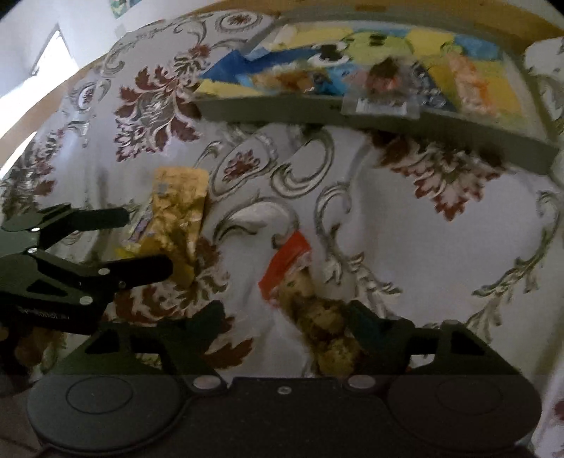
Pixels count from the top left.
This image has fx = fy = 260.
### Depth comparison between the surface at (x=234, y=136) and the surface at (x=341, y=290): which is farther? Tell me briefly.
The surface at (x=234, y=136) is the more distant one.

### Is the surface at (x=356, y=131) or is the surface at (x=378, y=298) the farther one from the camera? Tell me briefly.
Looks like the surface at (x=356, y=131).

### Between the surface at (x=171, y=222) and the surface at (x=81, y=173), what's the distance? Tell me briefly.
Close to 22.2 cm.

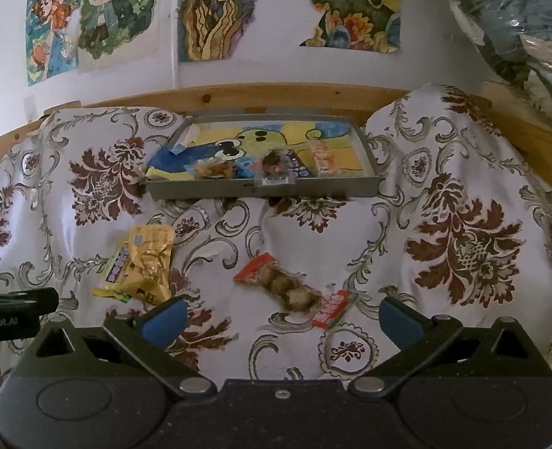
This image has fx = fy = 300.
### Depth comparison between the surface at (x=92, y=54) and the surface at (x=457, y=20): which is farther? Tell me briefly.
The surface at (x=92, y=54) is the more distant one.

### Is the surface at (x=428, y=47) or is the surface at (x=509, y=140) the farther one from the camera? Tell me briefly.
Looks like the surface at (x=428, y=47).

### Between the surface at (x=457, y=20) and the surface at (x=92, y=54), what's the distance? Tell me briefly.
Close to 89.9 cm.

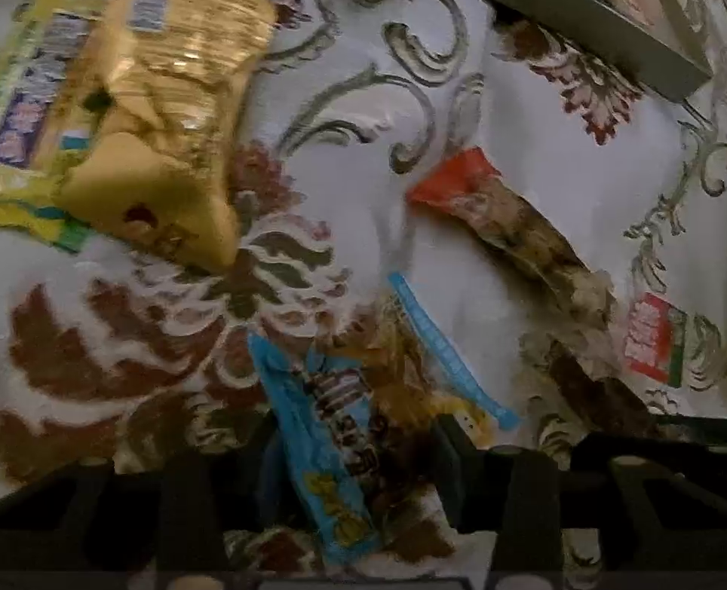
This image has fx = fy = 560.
### Depth comparison between the surface at (x=508, y=115) and the surface at (x=74, y=360): which is farther? Tell me briefly.
The surface at (x=508, y=115) is the more distant one.

### Is the surface at (x=514, y=51) or is the surface at (x=545, y=411) the farther one from the camera? Tell me briefly.
Looks like the surface at (x=514, y=51).

### Between the surface at (x=514, y=51) and the surface at (x=359, y=235), what's the distance? Tell me briefly.
Close to 14.6 cm.

